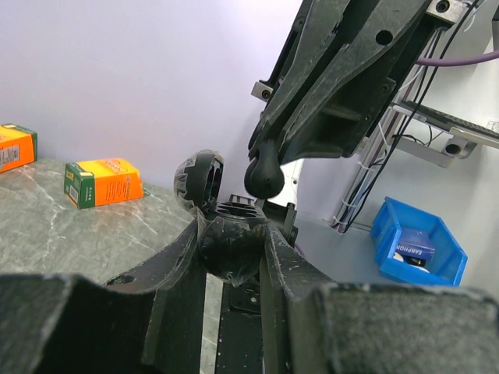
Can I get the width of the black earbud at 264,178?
0.6 inches, roughly.

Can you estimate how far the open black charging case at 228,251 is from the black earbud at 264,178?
Around 1.2 inches, point to point.

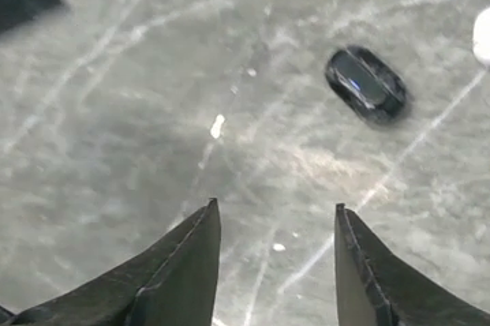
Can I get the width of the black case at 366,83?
1.5 inches, roughly.

